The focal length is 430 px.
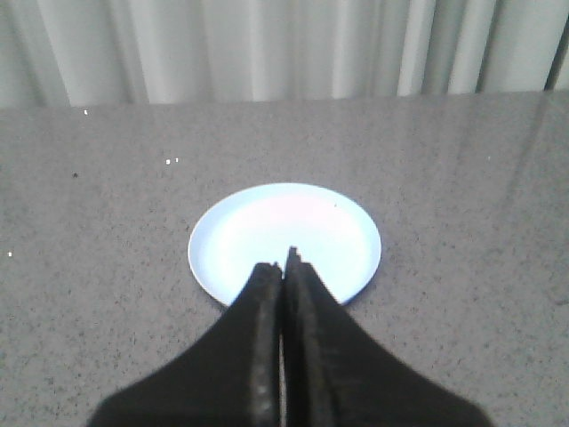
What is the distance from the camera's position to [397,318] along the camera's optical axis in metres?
0.371

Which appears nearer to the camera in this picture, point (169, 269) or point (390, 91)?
point (169, 269)

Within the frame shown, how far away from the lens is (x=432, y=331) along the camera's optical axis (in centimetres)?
35.9

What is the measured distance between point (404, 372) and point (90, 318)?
1.223ft

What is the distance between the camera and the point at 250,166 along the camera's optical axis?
1.849 feet

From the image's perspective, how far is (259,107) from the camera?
27.68 inches

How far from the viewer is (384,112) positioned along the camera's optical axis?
2.201 ft

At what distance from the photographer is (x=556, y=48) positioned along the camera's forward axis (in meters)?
0.671

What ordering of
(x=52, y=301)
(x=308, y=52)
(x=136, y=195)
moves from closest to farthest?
(x=52, y=301)
(x=136, y=195)
(x=308, y=52)

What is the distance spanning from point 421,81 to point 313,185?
1.004 ft

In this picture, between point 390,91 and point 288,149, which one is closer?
point 288,149

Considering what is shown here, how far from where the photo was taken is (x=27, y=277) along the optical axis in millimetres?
423

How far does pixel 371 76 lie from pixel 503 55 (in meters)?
0.205

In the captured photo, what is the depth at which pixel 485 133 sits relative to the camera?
23.83 inches

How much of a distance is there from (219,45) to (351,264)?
1.400 ft

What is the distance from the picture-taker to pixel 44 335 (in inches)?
14.55

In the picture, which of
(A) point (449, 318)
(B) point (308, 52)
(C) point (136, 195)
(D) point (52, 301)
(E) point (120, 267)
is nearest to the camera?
(A) point (449, 318)

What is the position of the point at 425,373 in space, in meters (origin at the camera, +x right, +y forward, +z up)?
(0.105, 0.330, -0.135)

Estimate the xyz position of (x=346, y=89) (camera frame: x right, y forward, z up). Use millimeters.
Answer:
(100, 712, 170)

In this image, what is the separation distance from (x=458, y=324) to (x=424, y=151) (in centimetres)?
27.1

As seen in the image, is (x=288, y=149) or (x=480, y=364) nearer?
(x=480, y=364)

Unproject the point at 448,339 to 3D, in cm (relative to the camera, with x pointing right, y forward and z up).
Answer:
(13.1, 35.2, -11.7)

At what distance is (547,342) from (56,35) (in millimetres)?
717
